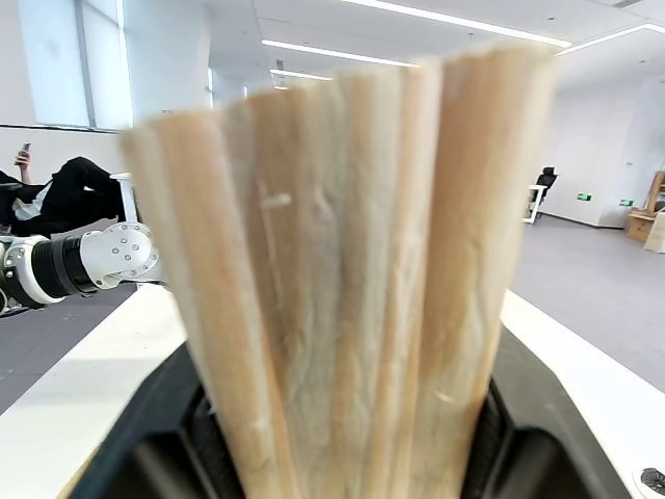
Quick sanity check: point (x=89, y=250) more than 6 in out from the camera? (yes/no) Yes
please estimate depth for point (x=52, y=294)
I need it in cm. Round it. 31 cm
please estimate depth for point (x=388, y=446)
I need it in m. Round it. 0.06 m
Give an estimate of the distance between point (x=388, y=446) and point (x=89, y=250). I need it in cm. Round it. 33 cm
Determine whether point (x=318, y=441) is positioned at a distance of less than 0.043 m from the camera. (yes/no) No
